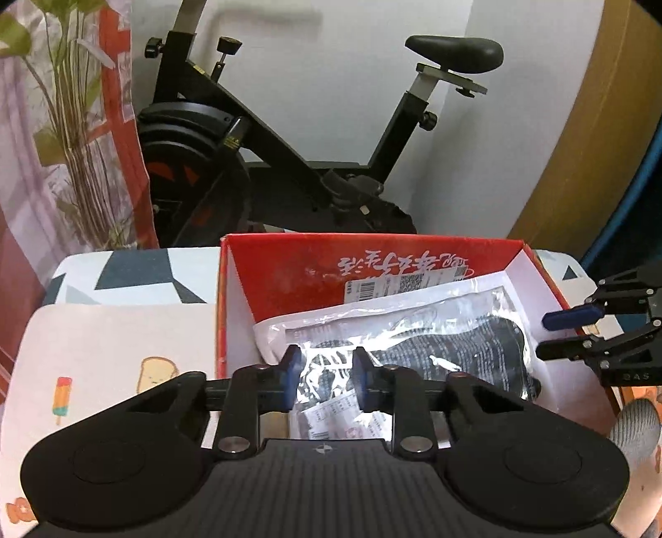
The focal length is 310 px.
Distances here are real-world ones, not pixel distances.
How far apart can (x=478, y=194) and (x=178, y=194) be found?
2.734 ft

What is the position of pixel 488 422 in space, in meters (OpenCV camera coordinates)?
(0.039, 0.037, 0.062)

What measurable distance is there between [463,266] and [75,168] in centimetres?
52.8

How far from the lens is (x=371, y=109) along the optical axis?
936 mm

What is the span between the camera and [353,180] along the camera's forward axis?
685 millimetres

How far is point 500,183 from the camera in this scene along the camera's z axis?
2.377ft

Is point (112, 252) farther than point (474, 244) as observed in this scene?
Yes

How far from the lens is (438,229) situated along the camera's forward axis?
3.462 ft

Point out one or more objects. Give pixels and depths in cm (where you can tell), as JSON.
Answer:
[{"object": "plastic packet", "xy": [414, 344], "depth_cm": 26.2}, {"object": "red cardboard box", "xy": [372, 257], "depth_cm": 25.9}, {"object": "ice lolly", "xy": [62, 394]}, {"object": "leafy plant", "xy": [77, 124]}, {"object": "black exercise bike", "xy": [269, 165], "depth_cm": 75.6}, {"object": "table", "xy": [111, 327], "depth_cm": 27.3}]

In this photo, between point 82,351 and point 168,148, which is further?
point 168,148

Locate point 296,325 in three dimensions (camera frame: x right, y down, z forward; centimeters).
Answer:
(-3.1, 5.1, 27.6)

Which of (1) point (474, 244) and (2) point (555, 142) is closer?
(1) point (474, 244)

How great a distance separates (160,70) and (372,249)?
0.643 meters

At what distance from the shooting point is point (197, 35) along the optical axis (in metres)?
0.661

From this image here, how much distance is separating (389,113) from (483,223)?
483 millimetres

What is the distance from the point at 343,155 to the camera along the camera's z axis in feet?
3.424

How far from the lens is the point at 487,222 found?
0.788m

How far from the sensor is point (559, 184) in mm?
517
